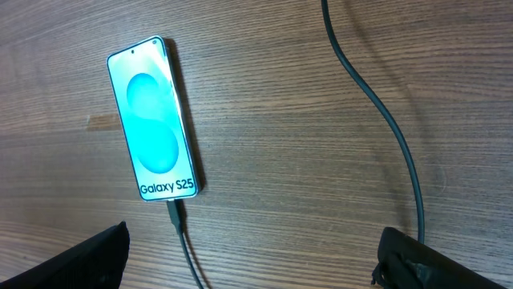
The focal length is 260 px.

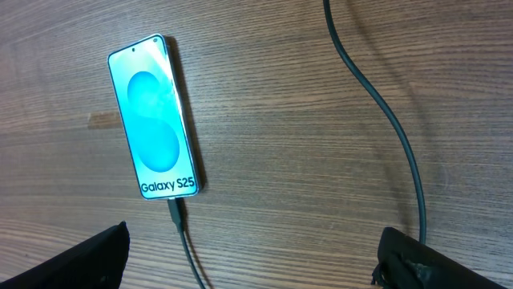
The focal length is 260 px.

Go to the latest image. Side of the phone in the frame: left.
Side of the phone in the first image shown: left.
